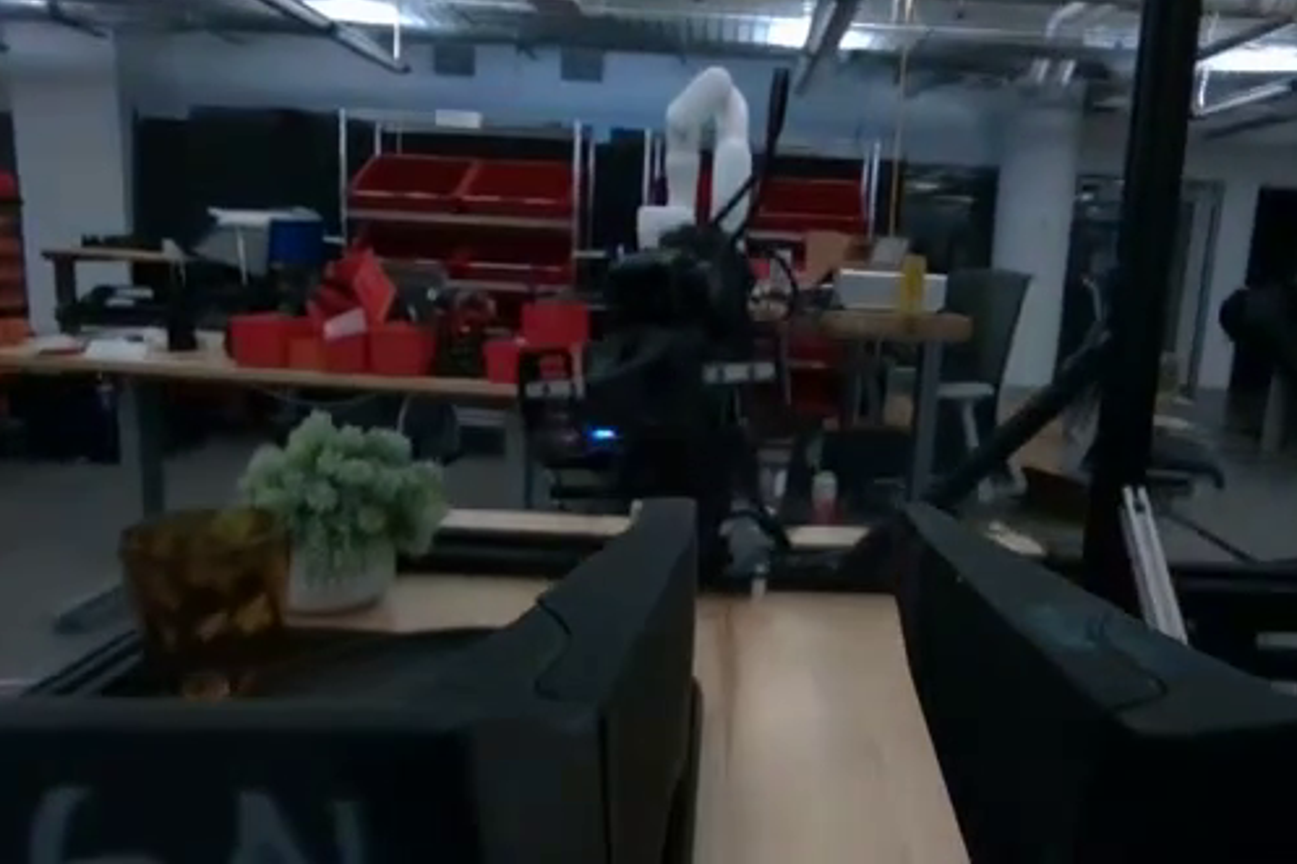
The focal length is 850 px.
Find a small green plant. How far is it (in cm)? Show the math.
Pixel: (343, 486)
Edge pixels: (296, 430), (397, 552)
Span in pixels = √((397 - 296)² + (552 - 430)²) = 158 px
True span ≈ 12.3 cm
Depth = focal length · true span / span in pixels = 850 · 12.3 / 158 = 66.2 cm
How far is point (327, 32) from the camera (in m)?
4.934
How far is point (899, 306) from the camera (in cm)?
222.9
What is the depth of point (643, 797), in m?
0.072
